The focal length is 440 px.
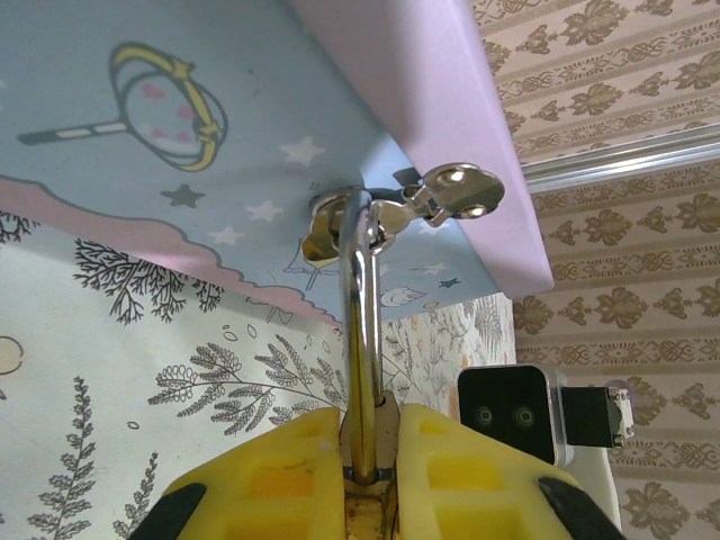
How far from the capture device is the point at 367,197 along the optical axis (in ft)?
0.255

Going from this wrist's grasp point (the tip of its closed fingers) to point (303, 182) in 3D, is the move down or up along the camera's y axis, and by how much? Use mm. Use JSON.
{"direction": "up", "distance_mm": 50}

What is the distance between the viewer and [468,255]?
12.1cm

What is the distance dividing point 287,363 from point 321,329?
0.028 m

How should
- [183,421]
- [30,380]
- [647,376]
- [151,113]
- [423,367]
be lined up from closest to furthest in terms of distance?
[151,113]
[30,380]
[183,421]
[423,367]
[647,376]

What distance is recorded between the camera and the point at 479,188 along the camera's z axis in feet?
0.260

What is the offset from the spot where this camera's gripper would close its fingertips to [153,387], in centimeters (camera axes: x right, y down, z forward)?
(-5.6, -0.4, 1.8)

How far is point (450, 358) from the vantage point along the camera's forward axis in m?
0.357

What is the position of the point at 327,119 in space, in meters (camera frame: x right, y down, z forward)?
(-0.005, -0.022, 0.064)

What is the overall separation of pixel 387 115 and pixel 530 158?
0.799 metres

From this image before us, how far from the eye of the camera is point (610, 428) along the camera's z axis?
16.4 centimetres

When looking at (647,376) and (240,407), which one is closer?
(240,407)

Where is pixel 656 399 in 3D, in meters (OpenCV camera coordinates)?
(0.418, 0.185, 0.620)

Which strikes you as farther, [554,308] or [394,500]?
[554,308]

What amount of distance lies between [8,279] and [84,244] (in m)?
0.018

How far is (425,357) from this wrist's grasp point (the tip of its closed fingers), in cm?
21.5

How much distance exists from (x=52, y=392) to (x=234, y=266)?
0.047 meters

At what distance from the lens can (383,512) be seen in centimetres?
6.9

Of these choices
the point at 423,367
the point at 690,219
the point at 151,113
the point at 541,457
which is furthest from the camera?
the point at 690,219

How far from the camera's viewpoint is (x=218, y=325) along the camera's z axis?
13.5cm

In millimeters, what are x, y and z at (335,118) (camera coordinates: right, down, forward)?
(-4, -22, 64)

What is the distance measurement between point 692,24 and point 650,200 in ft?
0.900

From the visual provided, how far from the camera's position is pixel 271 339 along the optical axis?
15.7 cm

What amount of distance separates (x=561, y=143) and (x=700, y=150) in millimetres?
208

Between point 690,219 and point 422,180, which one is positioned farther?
point 690,219

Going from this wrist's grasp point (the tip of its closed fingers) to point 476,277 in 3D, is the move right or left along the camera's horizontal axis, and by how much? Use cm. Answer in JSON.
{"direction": "right", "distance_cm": 3.4}

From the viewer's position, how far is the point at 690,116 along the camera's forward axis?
67.0 cm
